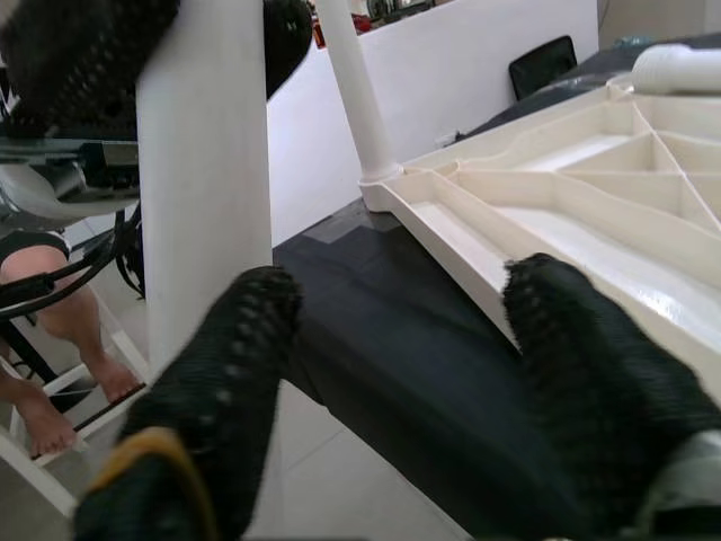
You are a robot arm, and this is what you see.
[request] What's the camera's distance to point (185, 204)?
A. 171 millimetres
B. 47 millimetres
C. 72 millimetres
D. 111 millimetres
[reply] D
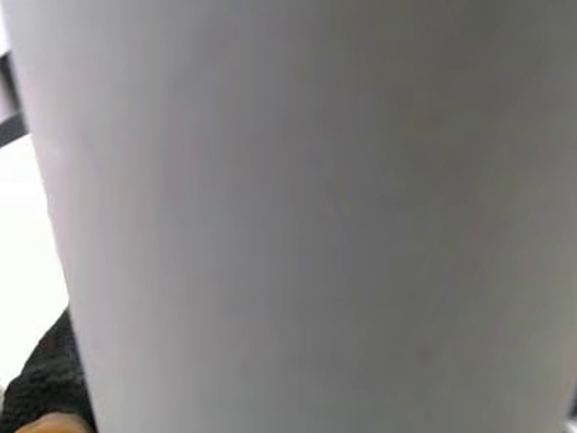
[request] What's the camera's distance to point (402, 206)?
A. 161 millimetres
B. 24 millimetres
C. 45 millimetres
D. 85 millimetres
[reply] C
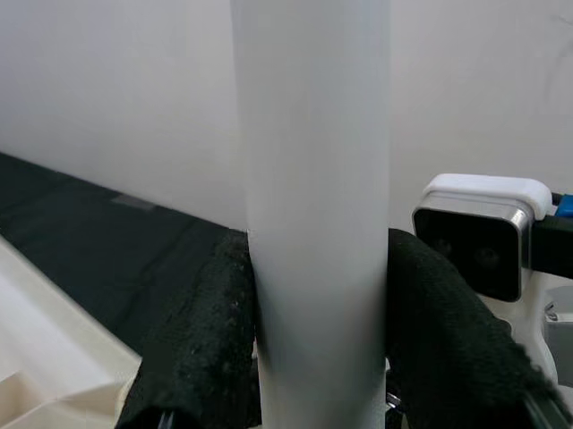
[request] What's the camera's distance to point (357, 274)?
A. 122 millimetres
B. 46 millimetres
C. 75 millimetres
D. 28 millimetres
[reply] C
